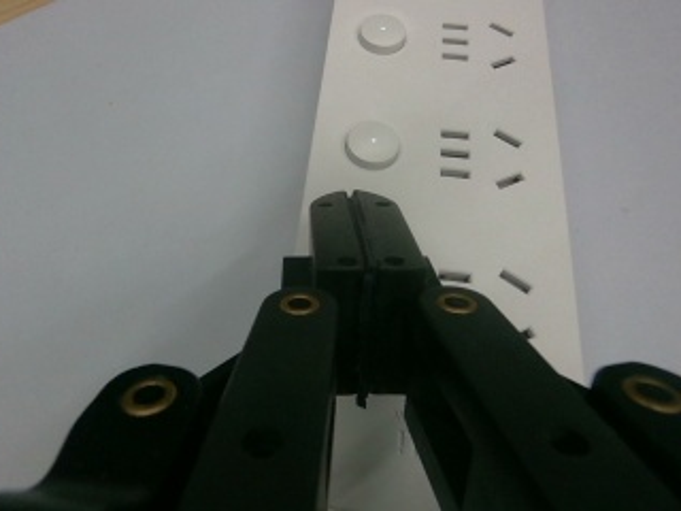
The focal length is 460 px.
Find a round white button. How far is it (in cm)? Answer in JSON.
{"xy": [381, 33], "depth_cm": 14.1}
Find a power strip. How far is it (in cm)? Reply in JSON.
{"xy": [437, 135], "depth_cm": 12.7}
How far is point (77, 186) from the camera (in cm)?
15.9
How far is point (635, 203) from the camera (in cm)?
15.3
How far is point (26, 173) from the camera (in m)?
0.161
